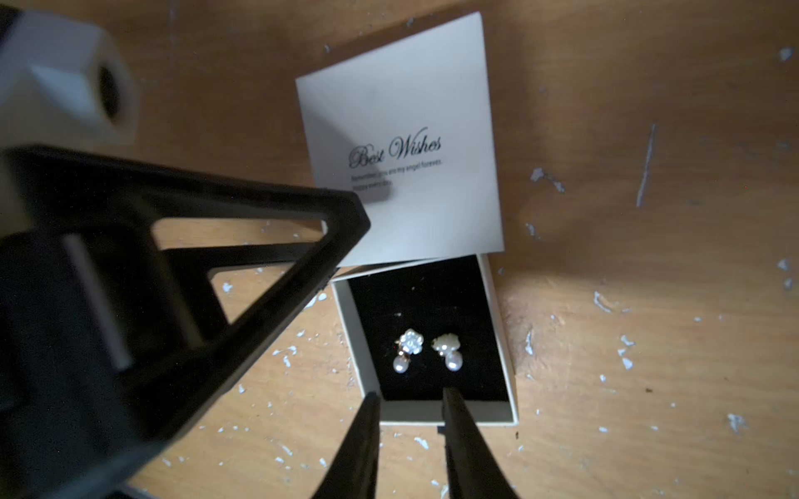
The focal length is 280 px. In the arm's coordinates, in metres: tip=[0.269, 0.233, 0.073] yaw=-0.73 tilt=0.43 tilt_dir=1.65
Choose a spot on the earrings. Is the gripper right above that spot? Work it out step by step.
Earrings: at (409, 341)
Going straight down, the gripper lands at: (434, 339)
Gap right in the picture ≈ -0.013 m
Gap up in the picture ≈ -0.004 m
Picture right, in the arm's axes = (cos(yaw), sin(yaw)) = (cos(-0.73), sin(-0.73)) = (0.745, -0.667)
Picture up, in the arm's axes = (-sin(yaw), cos(yaw)) = (0.667, 0.745)
Move = gap right × picture right + gap up × picture up = -0.013 × (0.745, -0.667) + (-0.004) × (0.667, 0.745) = (-0.012, 0.006) m
Goal = tip + move = (0.269, 0.233) + (-0.012, 0.006) = (0.257, 0.239) m
Length of the move = √((-0.012)² + 0.006²) = 0.013 m
Lined up (within 0.02 m)? 0.013 < 0.02, so yes
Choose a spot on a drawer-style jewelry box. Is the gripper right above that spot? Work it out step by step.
Drawer-style jewelry box: at (425, 304)
Going straight down, the gripper lands at: (434, 339)
Gap right in the picture ≈ -0.005 m
Gap up in the picture ≈ 0.017 m
Picture right, in the arm's axes = (cos(yaw), sin(yaw)) = (cos(-0.73), sin(-0.73)) = (0.745, -0.667)
Picture up, in the arm's axes = (-sin(yaw), cos(yaw)) = (0.667, 0.745)
Move = gap right × picture right + gap up × picture up = -0.005 × (0.745, -0.667) + 0.017 × (0.667, 0.745) = (0.008, 0.016) m
Goal = tip + move = (0.269, 0.233) + (0.008, 0.016) = (0.277, 0.249) m
Length of the move = √(0.008² + 0.016²) = 0.018 m
Lined up (within 0.02 m)? 0.018 < 0.02, so yes
